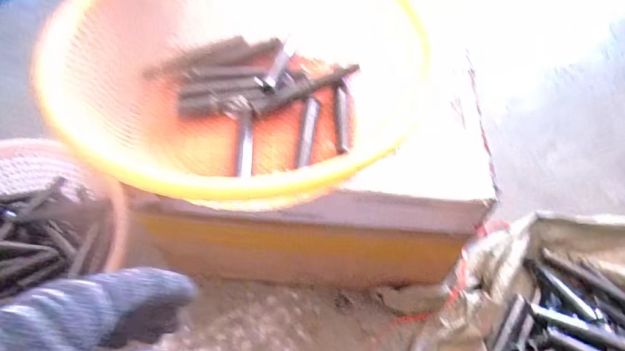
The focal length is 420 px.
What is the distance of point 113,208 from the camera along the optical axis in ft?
2.110

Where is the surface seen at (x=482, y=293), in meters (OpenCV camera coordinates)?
(0.270, 0.188, 0.665)

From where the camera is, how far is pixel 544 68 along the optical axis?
3.418 feet

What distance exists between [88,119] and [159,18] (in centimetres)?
20.4

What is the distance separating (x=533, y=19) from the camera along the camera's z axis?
123.0cm

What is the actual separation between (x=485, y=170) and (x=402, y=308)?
271 mm

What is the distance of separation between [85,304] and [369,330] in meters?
0.545

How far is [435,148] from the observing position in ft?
1.757

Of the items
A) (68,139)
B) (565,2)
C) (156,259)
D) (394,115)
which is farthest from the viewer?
(565,2)

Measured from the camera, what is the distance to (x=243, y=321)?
64.4 cm

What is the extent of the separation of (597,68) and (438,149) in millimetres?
784

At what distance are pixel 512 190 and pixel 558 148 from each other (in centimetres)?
17.0

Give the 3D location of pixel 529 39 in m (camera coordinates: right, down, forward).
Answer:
(0.592, -0.371, 1.141)

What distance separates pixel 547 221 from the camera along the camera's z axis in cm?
73.4

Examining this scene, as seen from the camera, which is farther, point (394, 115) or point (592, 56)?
point (592, 56)

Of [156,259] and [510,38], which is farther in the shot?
[510,38]

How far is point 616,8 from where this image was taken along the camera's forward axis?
48.83 inches

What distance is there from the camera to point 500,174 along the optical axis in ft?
2.846

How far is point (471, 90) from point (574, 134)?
1.669ft

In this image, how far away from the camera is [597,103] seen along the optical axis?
3.207 ft

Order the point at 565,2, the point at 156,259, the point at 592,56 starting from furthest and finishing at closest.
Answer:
the point at 565,2
the point at 592,56
the point at 156,259

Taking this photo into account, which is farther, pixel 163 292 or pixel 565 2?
pixel 565 2

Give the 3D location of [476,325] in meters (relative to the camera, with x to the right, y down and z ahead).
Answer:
(0.250, 0.229, 0.638)
